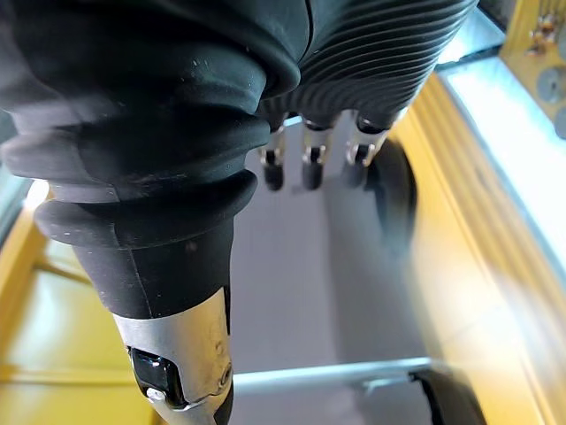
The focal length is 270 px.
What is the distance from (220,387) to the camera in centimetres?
9.6

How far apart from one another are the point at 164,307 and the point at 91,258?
22 millimetres

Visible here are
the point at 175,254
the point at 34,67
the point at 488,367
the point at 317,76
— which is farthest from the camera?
the point at 488,367

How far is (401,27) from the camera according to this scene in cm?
7.1

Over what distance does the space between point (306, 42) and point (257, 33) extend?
0.064 ft

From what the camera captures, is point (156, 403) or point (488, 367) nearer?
point (156, 403)

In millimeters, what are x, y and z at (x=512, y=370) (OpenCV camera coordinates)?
(213, 134, 238)

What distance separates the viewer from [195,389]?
0.087 metres

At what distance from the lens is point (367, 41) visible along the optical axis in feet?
0.244

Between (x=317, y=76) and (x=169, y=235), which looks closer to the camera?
(x=169, y=235)

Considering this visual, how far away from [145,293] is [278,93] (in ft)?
0.204

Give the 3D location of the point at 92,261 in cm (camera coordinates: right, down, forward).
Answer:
(-4.3, 0.9, 6.3)

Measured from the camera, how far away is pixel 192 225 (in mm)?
58

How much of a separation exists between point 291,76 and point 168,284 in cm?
5.9

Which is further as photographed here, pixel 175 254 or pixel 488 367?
pixel 488 367

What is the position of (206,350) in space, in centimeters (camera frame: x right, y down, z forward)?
(-2.2, 4.1, 8.5)

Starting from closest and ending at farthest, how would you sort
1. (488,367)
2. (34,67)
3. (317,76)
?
(34,67) → (317,76) → (488,367)

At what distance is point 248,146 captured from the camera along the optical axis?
2.54 inches

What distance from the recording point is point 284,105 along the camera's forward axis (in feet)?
0.352

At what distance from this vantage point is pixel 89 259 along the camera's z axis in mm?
63

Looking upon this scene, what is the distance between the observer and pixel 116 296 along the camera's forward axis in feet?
0.224

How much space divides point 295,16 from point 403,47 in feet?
0.135

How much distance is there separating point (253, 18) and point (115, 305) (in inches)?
2.92
